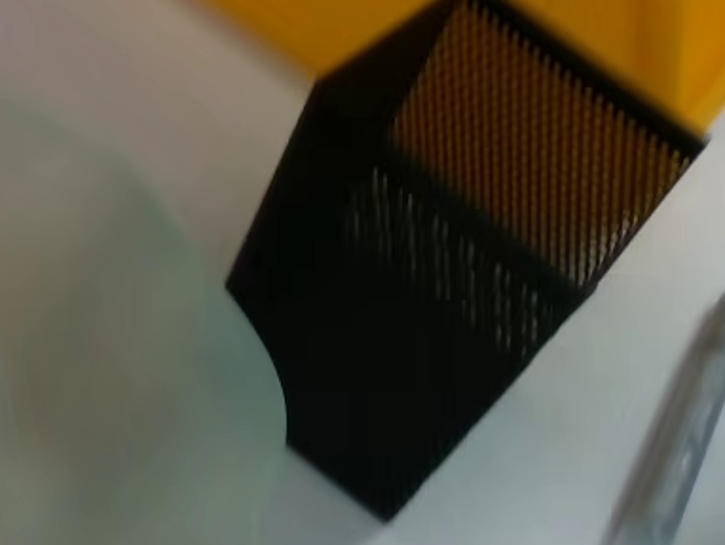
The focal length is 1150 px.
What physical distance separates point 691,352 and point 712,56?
114 mm

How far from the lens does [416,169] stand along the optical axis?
0.797ft

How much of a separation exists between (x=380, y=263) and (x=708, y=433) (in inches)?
6.12

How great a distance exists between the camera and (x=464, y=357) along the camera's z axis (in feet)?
0.863

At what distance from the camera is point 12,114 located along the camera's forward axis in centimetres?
29.0

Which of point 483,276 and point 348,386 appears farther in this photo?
point 348,386

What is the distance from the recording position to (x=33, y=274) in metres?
0.289

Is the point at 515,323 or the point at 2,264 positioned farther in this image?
the point at 2,264

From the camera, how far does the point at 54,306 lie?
286 millimetres

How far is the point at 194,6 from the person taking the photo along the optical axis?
0.431m

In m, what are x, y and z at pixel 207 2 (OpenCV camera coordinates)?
(-0.058, -0.100, 0.434)

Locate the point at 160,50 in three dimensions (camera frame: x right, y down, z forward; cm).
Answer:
(-7.1, -7.8, 41.0)

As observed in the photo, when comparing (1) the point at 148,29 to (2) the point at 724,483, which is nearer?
(2) the point at 724,483

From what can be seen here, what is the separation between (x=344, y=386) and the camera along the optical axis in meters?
0.291

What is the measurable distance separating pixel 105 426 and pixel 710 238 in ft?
0.873

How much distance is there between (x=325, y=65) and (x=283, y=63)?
2.4cm

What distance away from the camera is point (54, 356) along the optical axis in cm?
28.5
